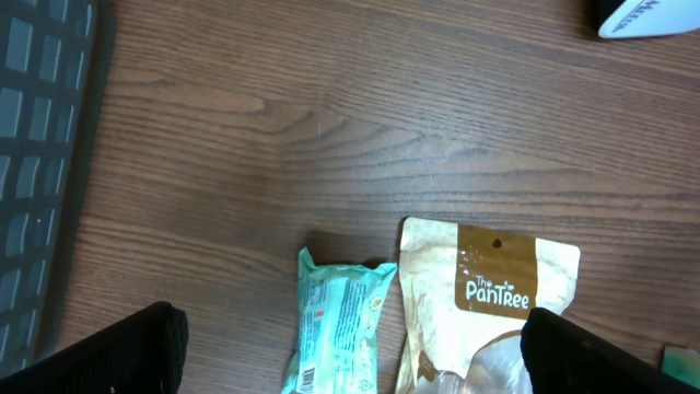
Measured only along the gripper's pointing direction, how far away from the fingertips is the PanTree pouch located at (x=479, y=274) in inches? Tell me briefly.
About 5.9 inches, forward only.
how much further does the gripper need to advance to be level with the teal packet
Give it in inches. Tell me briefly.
The teal packet is 5.4 inches ahead.
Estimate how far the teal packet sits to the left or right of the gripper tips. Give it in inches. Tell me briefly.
Maybe 0.3 inches left.
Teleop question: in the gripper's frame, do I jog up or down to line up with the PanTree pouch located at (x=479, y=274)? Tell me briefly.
Shift down.
